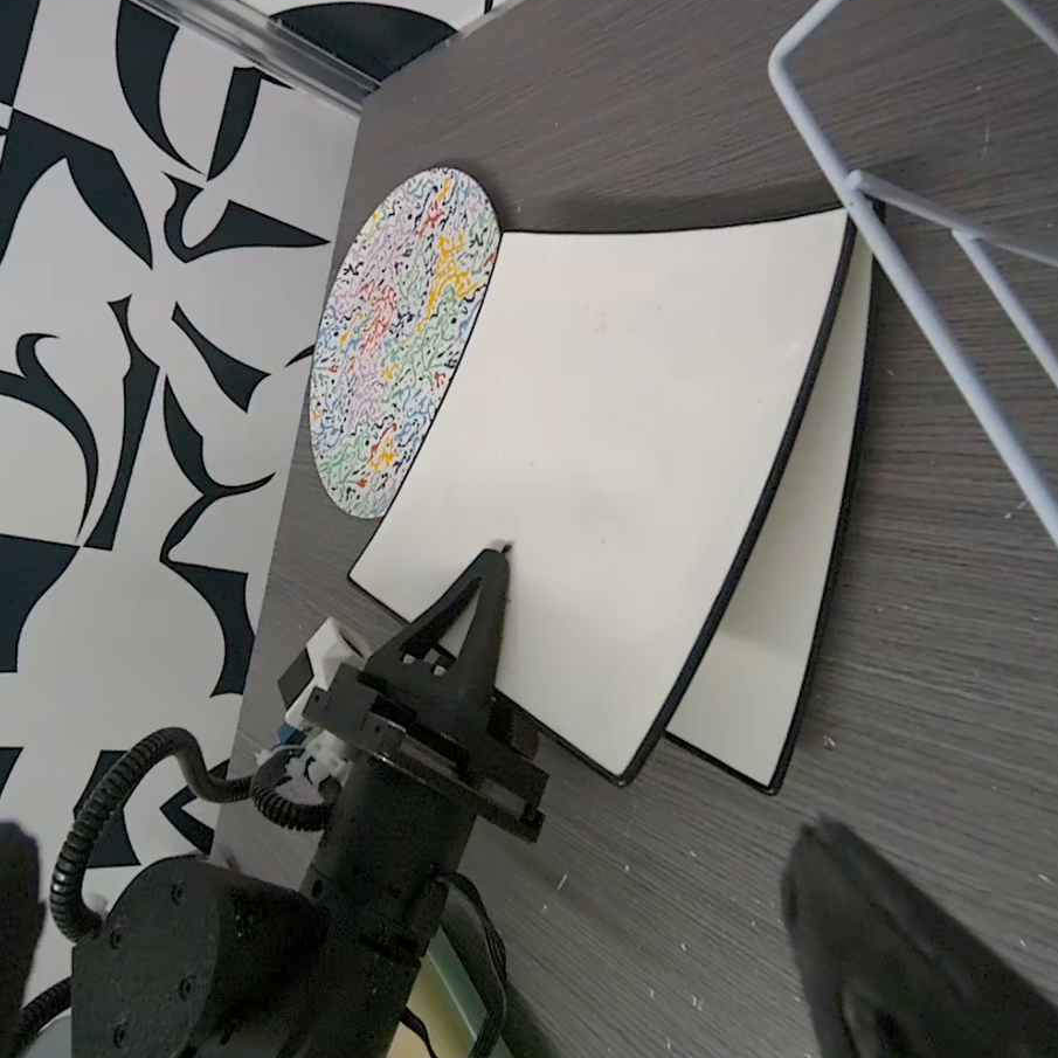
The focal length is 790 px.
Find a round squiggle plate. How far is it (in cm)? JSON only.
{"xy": [424, 249], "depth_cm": 59.7}
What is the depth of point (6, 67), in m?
0.653
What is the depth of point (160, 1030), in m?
0.235
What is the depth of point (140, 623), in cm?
72.1
